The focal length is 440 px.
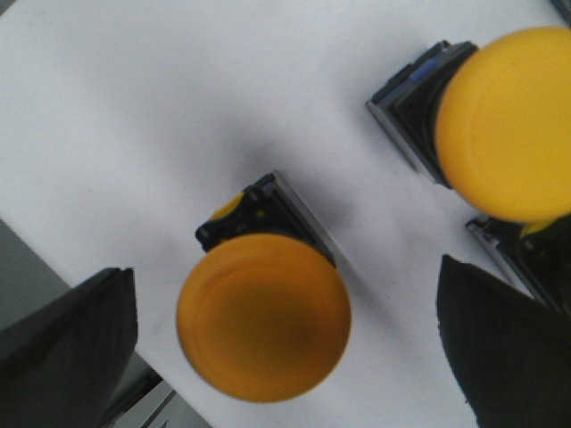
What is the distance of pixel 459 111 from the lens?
0.09 metres

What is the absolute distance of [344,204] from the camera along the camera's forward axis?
0.17 m

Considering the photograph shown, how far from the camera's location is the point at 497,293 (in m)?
0.08

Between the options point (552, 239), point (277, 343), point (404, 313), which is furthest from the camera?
point (404, 313)

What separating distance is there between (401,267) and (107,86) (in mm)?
129

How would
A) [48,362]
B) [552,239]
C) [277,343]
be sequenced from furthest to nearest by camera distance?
1. [552,239]
2. [277,343]
3. [48,362]

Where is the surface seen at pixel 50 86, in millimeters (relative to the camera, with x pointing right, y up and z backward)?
(-84, 39, -157)

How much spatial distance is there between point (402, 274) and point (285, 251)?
0.311 ft

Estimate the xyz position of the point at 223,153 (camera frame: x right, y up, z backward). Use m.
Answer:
(-0.023, 0.015, -0.162)

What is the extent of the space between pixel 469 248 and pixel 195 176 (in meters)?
0.11

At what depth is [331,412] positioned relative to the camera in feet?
0.61

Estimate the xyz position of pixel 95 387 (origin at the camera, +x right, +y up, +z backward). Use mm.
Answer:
(-36, -36, -83)

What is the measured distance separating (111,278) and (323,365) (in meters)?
0.05

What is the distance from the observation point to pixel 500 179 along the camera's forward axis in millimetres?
88

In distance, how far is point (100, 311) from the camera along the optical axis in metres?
0.09

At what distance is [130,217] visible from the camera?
0.17m

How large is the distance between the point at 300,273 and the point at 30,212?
4.92 inches

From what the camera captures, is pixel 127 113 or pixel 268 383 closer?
pixel 268 383

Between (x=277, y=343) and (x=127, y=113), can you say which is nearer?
(x=277, y=343)

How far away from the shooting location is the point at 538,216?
3.55 inches

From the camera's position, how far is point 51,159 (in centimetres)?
16.3

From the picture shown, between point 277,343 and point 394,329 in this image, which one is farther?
point 394,329
